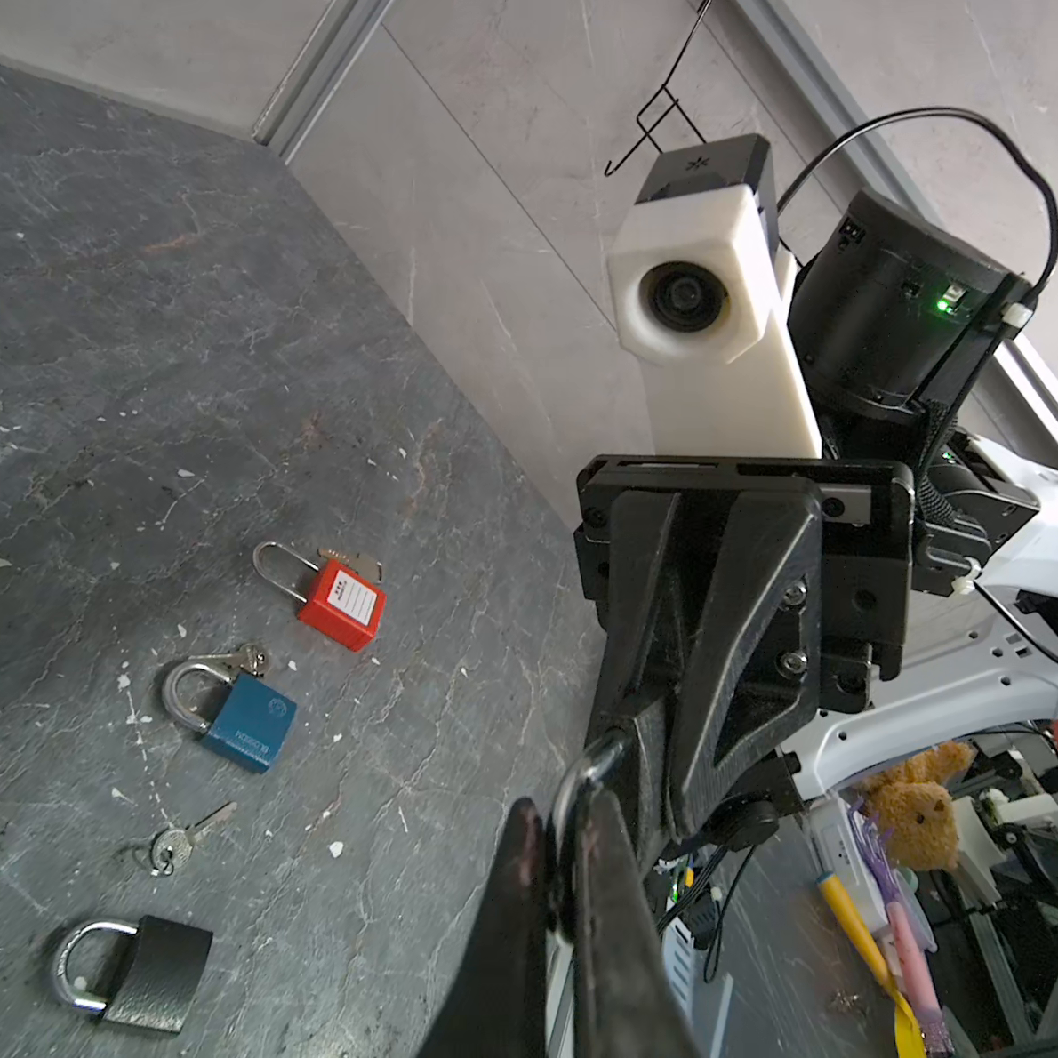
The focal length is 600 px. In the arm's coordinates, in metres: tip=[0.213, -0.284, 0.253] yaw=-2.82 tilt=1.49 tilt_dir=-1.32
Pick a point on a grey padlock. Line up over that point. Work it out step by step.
Grey padlock: at (166, 956)
Spot straight below the gripper: (560, 841)
Error right in the picture ~ 0.004 m
Error up in the picture ~ 0.054 m (measured in the arm's xy plane; from this camera angle, the point appears below the landing spot)
Picture right, in the arm's axes = (cos(yaw), sin(yaw)) = (cos(-2.82), sin(-2.82)) = (-0.949, -0.316)
Picture up, in the arm's axes = (-sin(yaw), cos(yaw)) = (0.316, -0.949)
Move = error right * picture right + error up * picture up = 0.004 * (-0.949, -0.316) + 0.054 * (0.316, -0.949) = (0.013, -0.053) m
Target = tip + move = (0.213, -0.284) + (0.013, -0.053) = (0.226, -0.337) m
Distance to move = sqrt(0.013**2 + (-0.053)**2) = 0.055 m
Lined up before moving (within 0.02 m)? 0.055 >= 0.02, so no
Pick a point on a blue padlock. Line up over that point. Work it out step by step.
Blue padlock: at (255, 718)
Spot straight below the gripper: (560, 841)
Error right in the picture ~ -0.005 m
Error up in the picture ~ 0.149 m
Picture right, in the arm's axes = (cos(yaw), sin(yaw)) = (cos(-2.82), sin(-2.82)) = (-0.949, -0.316)
Picture up, in the arm's axes = (-sin(yaw), cos(yaw)) = (0.316, -0.949)
Move = error right * picture right + error up * picture up = -0.005 * (-0.949, -0.316) + 0.149 * (0.316, -0.949) = (0.052, -0.140) m
Target = tip + move = (0.213, -0.284) + (0.052, -0.140) = (0.265, -0.424) m
Distance to move = sqrt(0.052**2 + (-0.140)**2) = 0.149 m
Lined up before moving (within 0.02 m)? 0.149 >= 0.02, so no
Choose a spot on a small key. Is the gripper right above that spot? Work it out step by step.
Small key: at (172, 848)
Spot straight below the gripper: (560, 841)
Error right in the picture ~ -0.010 m
Error up in the picture ~ 0.092 m
Picture right, in the arm's axes = (cos(yaw), sin(yaw)) = (cos(-2.82), sin(-2.82)) = (-0.949, -0.316)
Picture up, in the arm's axes = (-sin(yaw), cos(yaw)) = (0.316, -0.949)
Move = error right * picture right + error up * picture up = -0.010 * (-0.949, -0.316) + 0.092 * (0.316, -0.949) = (0.039, -0.084) m
Target = tip + move = (0.213, -0.284) + (0.039, -0.084) = (0.252, -0.368) m
Distance to move = sqrt(0.039**2 + (-0.084)**2) = 0.093 m
Lined up (within 0.02 m)? 0.093 >= 0.02, so no
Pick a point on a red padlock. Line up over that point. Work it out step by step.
Red padlock: at (344, 604)
Spot straight below the gripper: (560, 841)
Error right in the picture ~ 0.012 m (measured in the arm's xy plane; from this camera angle, the point appears left of the landing spot)
Error up in the picture ~ 0.236 m
Picture right, in the arm's axes = (cos(yaw), sin(yaw)) = (cos(-2.82), sin(-2.82)) = (-0.949, -0.316)
Picture up, in the arm's axes = (-sin(yaw), cos(yaw)) = (0.316, -0.949)
Move = error right * picture right + error up * picture up = 0.012 * (-0.949, -0.316) + 0.236 * (0.316, -0.949) = (0.063, -0.228) m
Target = tip + move = (0.213, -0.284) + (0.063, -0.228) = (0.276, -0.512) m
Distance to move = sqrt(0.063**2 + (-0.228)**2) = 0.237 m
Lined up before moving (within 0.02 m)? 0.237 >= 0.02, so no
